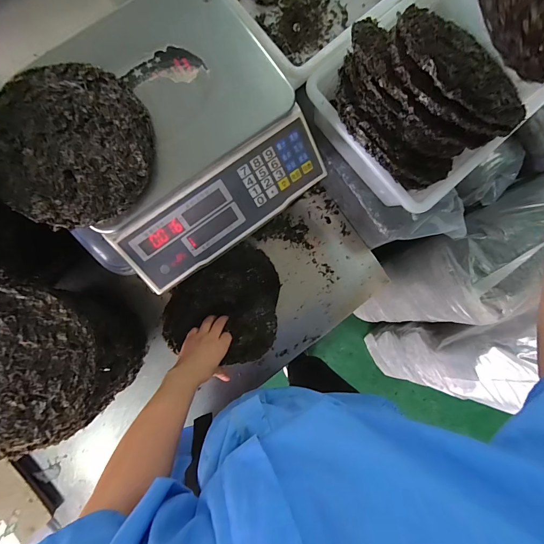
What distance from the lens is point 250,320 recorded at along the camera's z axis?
0.70 metres

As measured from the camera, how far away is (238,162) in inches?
18.95

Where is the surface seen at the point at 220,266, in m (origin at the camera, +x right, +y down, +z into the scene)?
(-0.108, -0.012, 0.709)

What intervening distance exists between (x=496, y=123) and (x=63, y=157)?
0.52 metres

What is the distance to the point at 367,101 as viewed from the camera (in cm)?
43.9

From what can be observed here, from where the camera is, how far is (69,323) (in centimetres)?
43.5

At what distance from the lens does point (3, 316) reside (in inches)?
16.41

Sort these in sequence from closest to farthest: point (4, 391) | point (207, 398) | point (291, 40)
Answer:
1. point (4, 391)
2. point (291, 40)
3. point (207, 398)

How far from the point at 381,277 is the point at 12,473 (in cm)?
83.7

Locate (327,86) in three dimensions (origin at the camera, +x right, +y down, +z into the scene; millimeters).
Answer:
(87, -290, 529)

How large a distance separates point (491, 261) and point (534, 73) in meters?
0.34

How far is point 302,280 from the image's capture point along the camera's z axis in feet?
2.44

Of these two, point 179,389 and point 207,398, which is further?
point 207,398

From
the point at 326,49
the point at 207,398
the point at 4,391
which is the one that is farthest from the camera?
the point at 207,398

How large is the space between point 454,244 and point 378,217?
0.15 metres

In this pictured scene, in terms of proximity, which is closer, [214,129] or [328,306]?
[214,129]

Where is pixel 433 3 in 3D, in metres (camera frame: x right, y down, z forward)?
(0.294, -0.492, 0.621)

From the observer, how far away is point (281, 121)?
0.48 meters

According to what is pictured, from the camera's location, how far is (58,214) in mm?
417

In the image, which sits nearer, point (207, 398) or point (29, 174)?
point (29, 174)

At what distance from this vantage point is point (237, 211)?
509 mm

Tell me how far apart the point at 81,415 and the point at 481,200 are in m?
0.81

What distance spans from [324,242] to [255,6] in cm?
47.2
